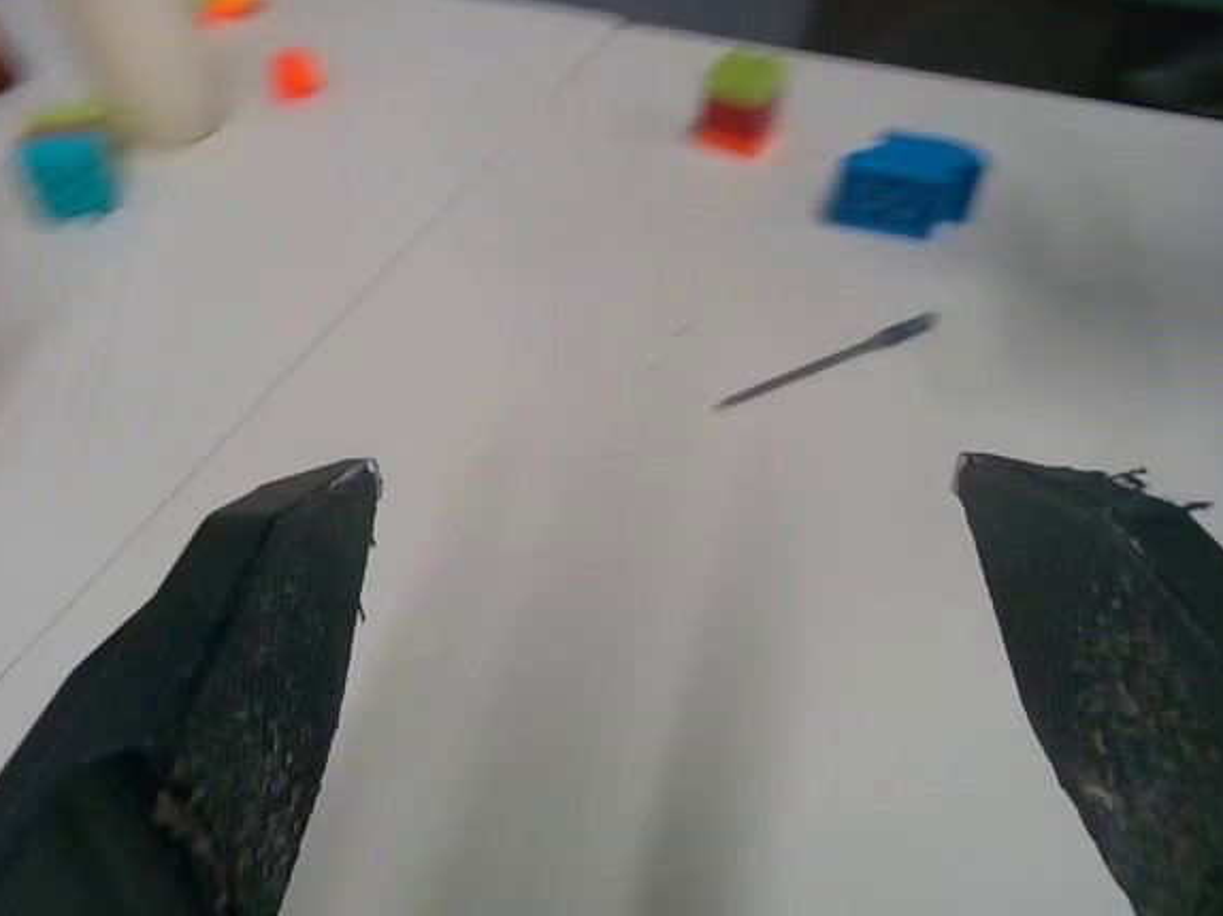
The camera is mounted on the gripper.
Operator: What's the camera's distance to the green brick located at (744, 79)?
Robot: 0.412m
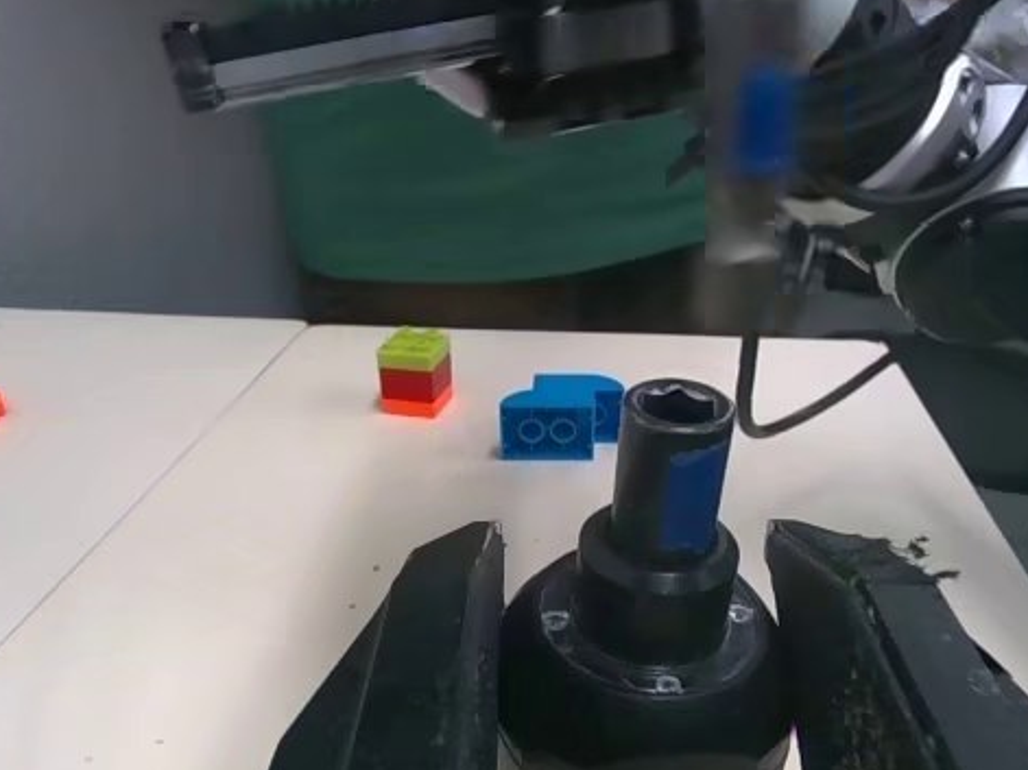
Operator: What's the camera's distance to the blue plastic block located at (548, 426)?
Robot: 0.425m
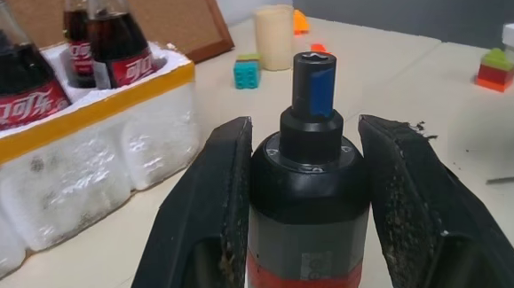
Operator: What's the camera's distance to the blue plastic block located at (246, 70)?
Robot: 0.471m
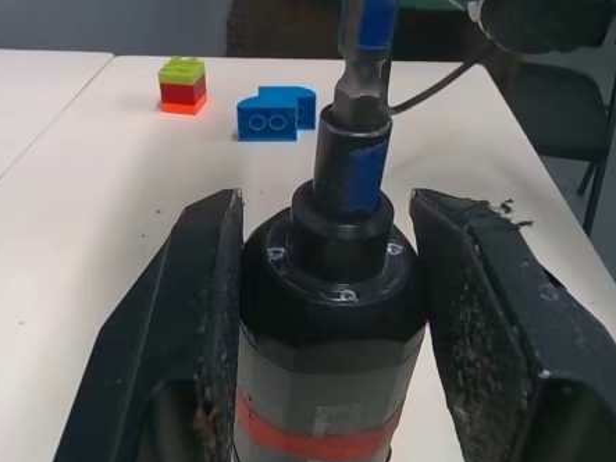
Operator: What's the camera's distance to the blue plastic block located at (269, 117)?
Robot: 0.420m
